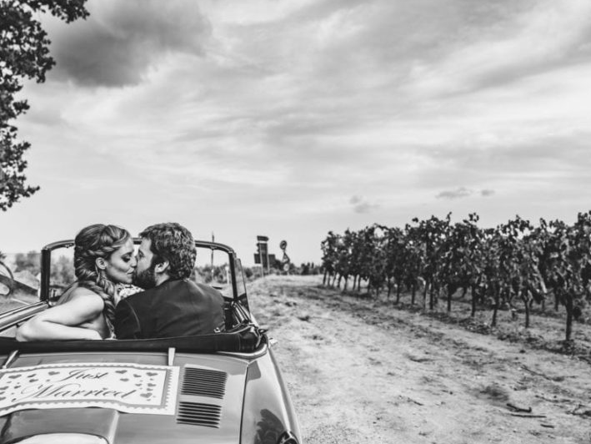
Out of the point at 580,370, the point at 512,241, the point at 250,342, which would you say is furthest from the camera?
the point at 512,241

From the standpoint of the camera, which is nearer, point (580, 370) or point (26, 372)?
point (26, 372)

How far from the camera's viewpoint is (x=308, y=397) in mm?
7074

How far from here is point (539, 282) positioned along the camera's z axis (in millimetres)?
14968

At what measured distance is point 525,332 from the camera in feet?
45.0

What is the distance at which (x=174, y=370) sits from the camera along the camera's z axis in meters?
2.53

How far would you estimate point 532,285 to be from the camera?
48.5 ft

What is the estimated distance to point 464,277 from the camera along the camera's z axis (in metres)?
18.2

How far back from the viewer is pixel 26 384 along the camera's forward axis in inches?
92.8

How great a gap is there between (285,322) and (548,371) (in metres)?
6.89

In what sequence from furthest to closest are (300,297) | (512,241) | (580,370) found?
(300,297)
(512,241)
(580,370)

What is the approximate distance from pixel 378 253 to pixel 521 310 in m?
9.61

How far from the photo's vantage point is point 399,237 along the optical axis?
26130mm

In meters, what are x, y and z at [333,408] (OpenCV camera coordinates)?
(0.44, 2.17, 6.56)

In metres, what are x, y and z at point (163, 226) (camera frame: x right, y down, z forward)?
(-0.81, 0.03, 3.51)

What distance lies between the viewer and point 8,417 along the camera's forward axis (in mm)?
2178

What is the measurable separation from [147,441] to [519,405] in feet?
19.8

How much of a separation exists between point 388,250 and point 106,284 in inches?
928

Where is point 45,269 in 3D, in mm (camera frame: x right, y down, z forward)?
(-2100, 396, 4808)

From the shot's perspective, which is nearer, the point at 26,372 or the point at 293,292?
the point at 26,372

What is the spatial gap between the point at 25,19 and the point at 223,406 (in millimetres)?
16874

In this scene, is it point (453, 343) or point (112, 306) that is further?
point (453, 343)

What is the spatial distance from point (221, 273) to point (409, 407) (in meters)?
3.01
